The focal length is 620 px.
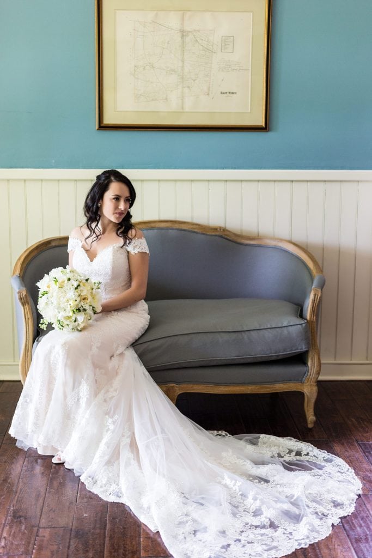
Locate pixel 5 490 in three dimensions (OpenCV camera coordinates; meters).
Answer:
(-0.73, 0.86, 2.53)

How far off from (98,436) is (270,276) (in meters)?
1.49

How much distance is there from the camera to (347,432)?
122 inches

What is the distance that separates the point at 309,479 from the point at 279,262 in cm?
140

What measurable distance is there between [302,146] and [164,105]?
0.86 m

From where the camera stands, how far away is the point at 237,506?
91.8 inches

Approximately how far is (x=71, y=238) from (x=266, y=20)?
1.72 meters

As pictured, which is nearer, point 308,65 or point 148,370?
point 148,370

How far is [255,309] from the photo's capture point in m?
3.27

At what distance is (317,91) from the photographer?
370cm

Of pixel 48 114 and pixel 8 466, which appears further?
pixel 48 114

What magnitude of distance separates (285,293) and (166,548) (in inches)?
70.0

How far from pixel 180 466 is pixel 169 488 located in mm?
142

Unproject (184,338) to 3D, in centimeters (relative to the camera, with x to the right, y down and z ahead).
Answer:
(-1, 29, 299)

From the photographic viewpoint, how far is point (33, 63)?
3.61 meters

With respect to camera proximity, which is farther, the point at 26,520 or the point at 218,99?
the point at 218,99

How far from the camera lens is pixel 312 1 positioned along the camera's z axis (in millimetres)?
3617

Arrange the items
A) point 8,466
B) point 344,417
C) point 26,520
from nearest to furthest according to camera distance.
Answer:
point 26,520 → point 8,466 → point 344,417

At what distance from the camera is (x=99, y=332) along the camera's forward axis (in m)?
2.79

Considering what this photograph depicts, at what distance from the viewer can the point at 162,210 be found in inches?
149

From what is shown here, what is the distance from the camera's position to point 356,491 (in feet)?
8.23

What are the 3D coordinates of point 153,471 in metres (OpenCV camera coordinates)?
(-0.13, 0.75, 2.43)

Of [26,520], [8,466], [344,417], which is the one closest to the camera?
[26,520]
